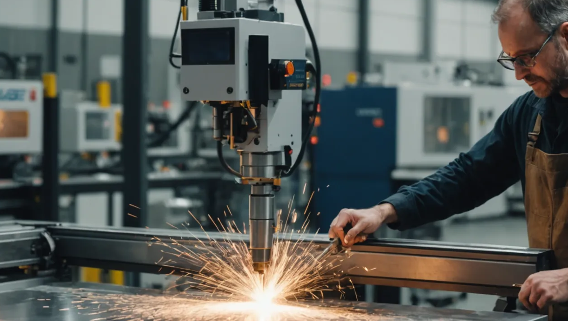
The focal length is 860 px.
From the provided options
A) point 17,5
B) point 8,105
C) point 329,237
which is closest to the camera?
point 329,237

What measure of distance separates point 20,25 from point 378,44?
607 centimetres

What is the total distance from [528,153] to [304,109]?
25.6 inches

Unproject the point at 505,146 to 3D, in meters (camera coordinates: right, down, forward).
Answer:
(0.55, -0.04, 2.13)

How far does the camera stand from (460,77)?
690 cm

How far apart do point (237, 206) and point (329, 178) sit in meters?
1.78

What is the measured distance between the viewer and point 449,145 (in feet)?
20.3

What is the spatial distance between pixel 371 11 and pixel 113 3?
4599 millimetres

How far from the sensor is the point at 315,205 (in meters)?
6.38

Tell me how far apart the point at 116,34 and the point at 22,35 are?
1268 millimetres

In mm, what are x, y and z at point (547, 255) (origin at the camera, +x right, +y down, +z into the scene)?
(557, 201, 1802)

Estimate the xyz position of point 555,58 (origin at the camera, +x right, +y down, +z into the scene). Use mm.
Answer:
(591, -223, 1856)

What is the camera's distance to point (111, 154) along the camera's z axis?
907cm

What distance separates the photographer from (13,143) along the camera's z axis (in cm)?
510

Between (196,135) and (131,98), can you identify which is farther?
(196,135)

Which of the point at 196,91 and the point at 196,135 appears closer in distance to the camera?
the point at 196,91

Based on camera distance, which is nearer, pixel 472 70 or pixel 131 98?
pixel 131 98

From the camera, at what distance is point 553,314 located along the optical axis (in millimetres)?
1948

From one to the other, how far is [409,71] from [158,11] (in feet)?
16.5

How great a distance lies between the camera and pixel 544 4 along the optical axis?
1.82 m

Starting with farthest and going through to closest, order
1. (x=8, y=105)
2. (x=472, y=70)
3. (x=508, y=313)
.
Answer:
(x=472, y=70), (x=8, y=105), (x=508, y=313)

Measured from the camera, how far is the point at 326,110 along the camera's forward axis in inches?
232

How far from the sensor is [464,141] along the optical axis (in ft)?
21.0
